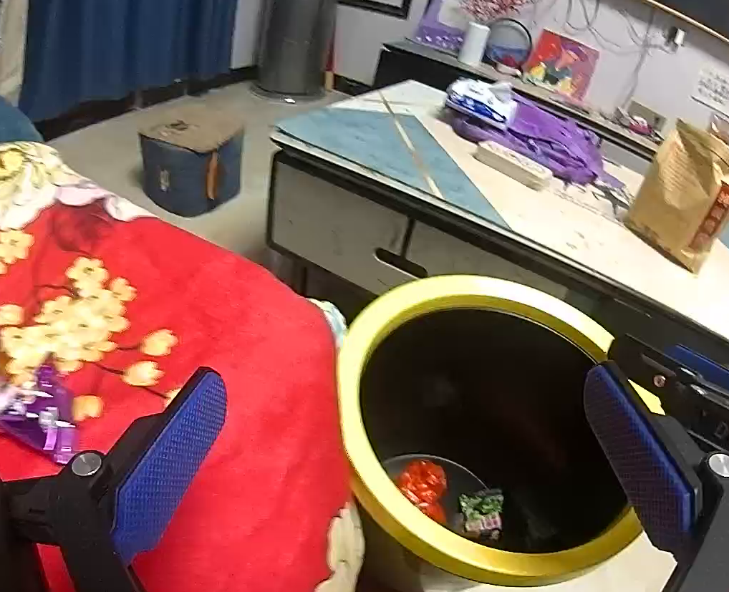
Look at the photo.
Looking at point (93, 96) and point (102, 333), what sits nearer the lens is point (102, 333).
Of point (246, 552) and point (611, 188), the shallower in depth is point (246, 552).
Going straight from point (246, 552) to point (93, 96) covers two hundred two centimetres.
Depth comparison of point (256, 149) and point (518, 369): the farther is point (256, 149).
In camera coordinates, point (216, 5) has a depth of one hundred seventy-one centimetres.
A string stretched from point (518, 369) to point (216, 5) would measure two hundred fifteen centimetres.
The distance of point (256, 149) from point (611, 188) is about one hundred thirty-three centimetres.
